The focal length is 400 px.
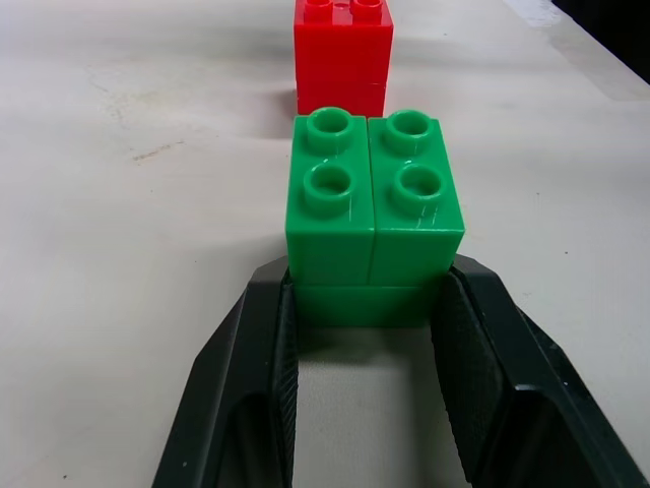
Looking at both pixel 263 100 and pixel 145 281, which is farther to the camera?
pixel 263 100

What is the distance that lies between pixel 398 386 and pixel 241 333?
1.51 inches

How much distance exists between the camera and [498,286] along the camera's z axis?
7.7 cm

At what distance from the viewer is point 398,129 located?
0.300 feet

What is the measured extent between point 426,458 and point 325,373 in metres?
0.03

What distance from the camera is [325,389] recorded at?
0.09m

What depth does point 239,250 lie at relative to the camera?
0.358 feet

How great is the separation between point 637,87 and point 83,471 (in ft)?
0.81

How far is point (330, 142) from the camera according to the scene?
85 mm

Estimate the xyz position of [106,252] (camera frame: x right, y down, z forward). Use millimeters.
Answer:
(-61, 2, 111)

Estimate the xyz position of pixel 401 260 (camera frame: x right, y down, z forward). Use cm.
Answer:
(1.5, 0.3, 7.9)

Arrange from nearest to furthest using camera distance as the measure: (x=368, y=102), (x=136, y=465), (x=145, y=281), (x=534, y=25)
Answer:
1. (x=136, y=465)
2. (x=145, y=281)
3. (x=368, y=102)
4. (x=534, y=25)

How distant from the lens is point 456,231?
0.07 metres

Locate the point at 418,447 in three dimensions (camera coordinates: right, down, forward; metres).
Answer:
(0.019, 0.040, 0.079)

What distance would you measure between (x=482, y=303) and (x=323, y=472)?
4.4 cm

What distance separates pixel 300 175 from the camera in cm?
8.4

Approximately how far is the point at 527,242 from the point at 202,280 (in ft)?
0.30

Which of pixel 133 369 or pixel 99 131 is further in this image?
pixel 99 131

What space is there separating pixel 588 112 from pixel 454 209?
0.13 metres

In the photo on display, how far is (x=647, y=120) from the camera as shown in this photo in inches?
6.42

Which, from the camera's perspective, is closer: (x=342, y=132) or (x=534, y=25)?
(x=342, y=132)

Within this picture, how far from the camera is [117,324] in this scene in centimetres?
9.6

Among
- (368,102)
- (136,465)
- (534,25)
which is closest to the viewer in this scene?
(136,465)
